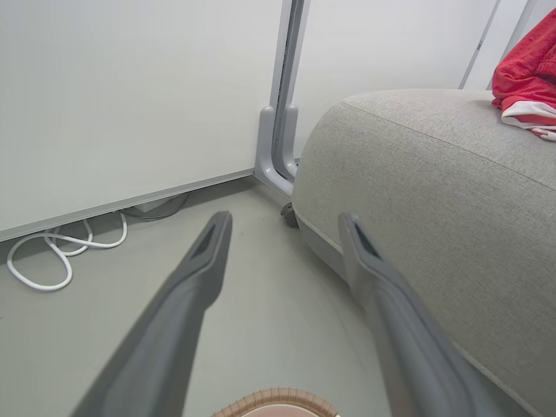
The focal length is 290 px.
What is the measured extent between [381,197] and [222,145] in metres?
0.397

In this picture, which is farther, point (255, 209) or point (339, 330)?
point (255, 209)

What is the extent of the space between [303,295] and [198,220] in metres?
0.292

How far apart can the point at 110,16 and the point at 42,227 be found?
359mm

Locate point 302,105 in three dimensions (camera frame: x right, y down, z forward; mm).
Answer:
(64, -271, 733)

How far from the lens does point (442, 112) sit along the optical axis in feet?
1.169

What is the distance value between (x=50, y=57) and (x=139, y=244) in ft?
1.124

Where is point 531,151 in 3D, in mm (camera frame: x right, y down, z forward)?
(272, -61, 278)

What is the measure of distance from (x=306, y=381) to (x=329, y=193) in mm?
277

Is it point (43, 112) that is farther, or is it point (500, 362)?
point (43, 112)

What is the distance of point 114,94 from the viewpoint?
17.79 inches

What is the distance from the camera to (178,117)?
0.539 meters

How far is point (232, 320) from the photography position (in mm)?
468

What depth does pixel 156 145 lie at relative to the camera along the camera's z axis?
0.540 m

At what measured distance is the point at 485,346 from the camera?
0.303 metres

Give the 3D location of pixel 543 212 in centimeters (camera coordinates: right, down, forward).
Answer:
(25.1, 0.4, 24.6)

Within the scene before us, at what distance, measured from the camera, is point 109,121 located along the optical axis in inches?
18.42

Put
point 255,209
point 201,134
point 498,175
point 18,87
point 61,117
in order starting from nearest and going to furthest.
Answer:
1. point 498,175
2. point 18,87
3. point 61,117
4. point 201,134
5. point 255,209

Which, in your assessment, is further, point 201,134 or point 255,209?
point 255,209

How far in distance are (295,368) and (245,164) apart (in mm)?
469

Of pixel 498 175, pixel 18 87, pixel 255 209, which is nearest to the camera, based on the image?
pixel 498 175

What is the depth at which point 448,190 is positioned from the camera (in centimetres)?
30.4

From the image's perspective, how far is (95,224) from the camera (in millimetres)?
601
